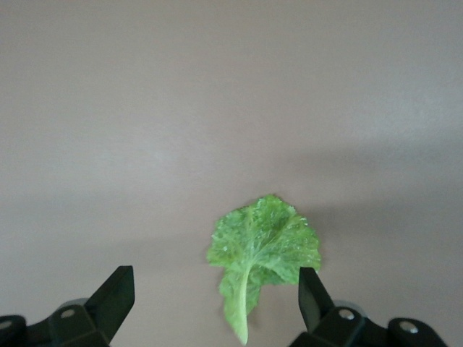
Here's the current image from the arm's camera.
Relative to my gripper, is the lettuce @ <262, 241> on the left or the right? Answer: right
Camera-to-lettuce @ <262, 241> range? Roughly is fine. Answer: 33 centimeters
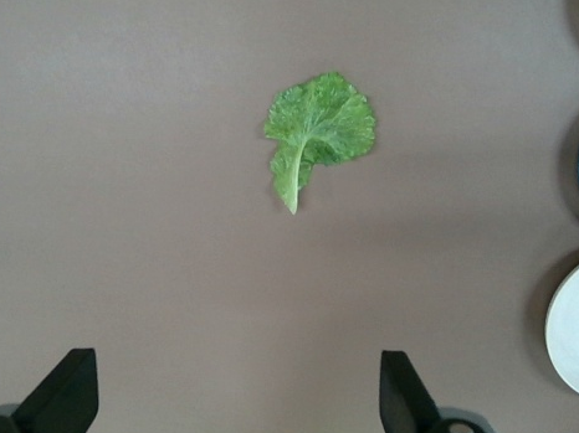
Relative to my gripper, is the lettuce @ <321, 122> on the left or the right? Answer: right
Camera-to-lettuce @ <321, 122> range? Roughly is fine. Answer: 57 centimeters
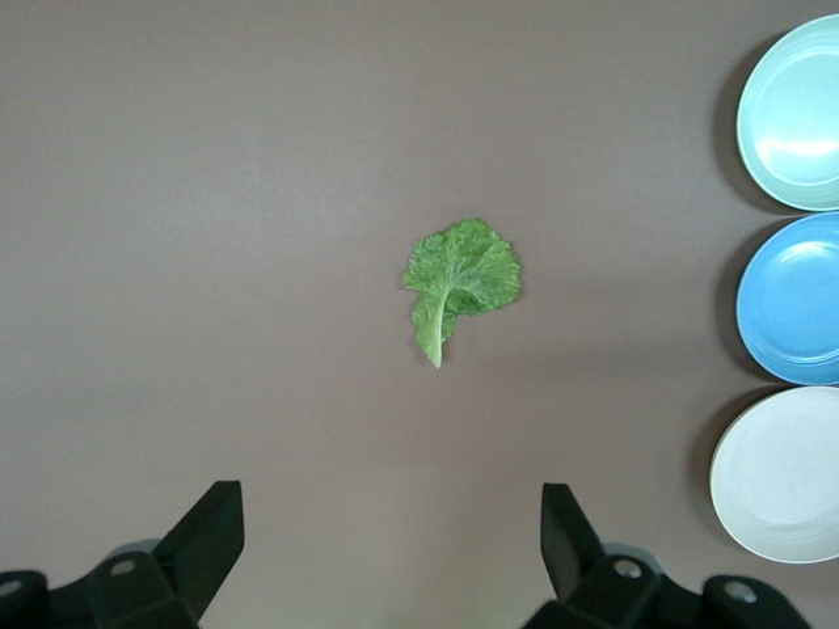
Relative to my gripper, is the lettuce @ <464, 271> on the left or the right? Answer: right
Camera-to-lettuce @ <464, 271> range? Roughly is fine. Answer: 58 centimeters
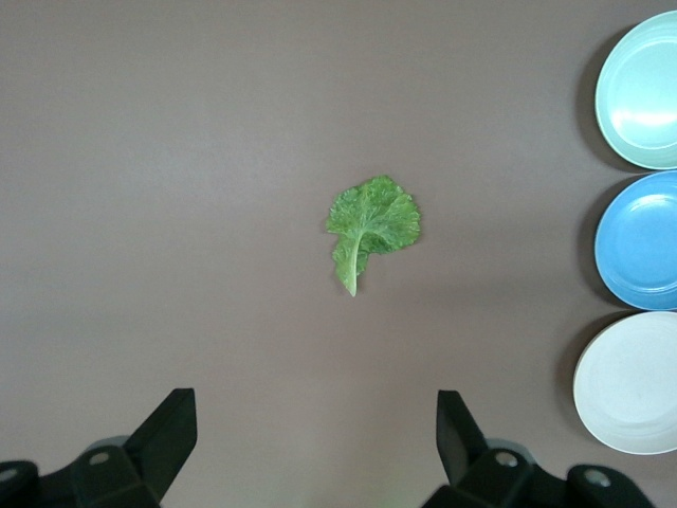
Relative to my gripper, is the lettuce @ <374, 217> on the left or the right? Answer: right
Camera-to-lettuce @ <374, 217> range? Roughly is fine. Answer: 58 centimeters
